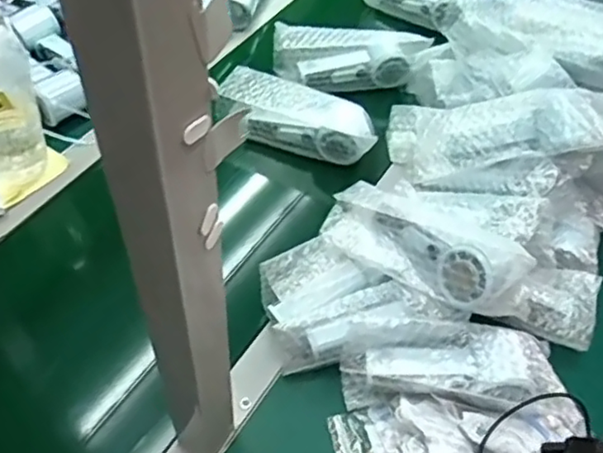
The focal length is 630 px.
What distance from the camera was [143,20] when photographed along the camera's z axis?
0.710 feet

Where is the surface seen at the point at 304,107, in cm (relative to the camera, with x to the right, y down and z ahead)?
(0.4, -14.7, 77.9)

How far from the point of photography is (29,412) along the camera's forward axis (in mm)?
791

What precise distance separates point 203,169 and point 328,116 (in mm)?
495

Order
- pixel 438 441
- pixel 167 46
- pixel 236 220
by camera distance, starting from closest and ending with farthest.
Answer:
pixel 167 46 < pixel 438 441 < pixel 236 220

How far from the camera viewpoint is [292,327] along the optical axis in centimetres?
59.6

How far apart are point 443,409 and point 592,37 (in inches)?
18.06

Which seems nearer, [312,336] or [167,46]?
[167,46]

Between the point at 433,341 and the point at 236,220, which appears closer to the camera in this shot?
the point at 433,341

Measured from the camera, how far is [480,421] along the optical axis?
565 millimetres

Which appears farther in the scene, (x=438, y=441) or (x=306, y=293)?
(x=306, y=293)

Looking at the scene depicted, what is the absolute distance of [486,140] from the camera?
68.2cm

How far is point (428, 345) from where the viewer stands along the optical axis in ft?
1.914

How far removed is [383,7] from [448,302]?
1.956 ft

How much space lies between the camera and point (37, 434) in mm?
799

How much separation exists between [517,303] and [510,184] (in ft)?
0.472

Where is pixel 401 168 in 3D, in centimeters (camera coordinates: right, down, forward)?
(12.9, -7.5, 80.8)

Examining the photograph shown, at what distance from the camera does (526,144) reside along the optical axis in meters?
0.670

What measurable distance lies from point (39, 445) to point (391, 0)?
2.676ft

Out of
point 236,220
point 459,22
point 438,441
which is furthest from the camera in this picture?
point 236,220

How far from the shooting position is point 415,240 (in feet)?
2.012

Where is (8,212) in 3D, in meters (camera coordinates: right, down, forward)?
(-0.327, -0.016, 0.703)

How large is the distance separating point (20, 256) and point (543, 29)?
68.2 centimetres
